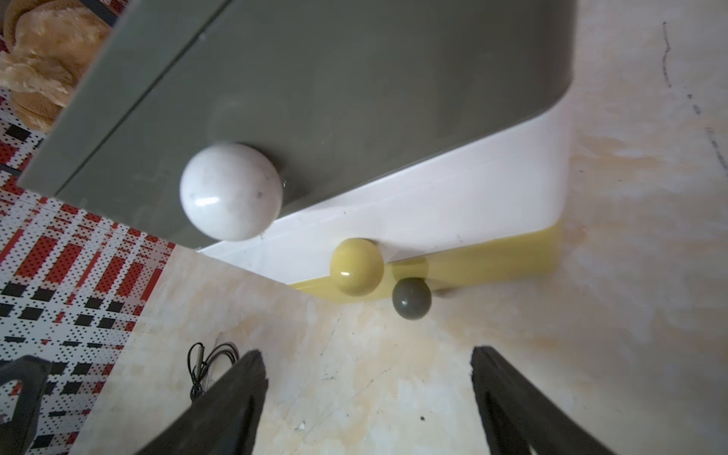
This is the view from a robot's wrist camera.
Q1. For the yellow knob @ x=357, y=262 to end up at the white knob @ x=231, y=188, does it shift right or left?
A) right B) left
A1. B

Q2. To get the yellow knob @ x=357, y=262 to the white knob @ x=231, y=188, which way does it have to go in the frame: down or up?
A) down B) up
A2. B

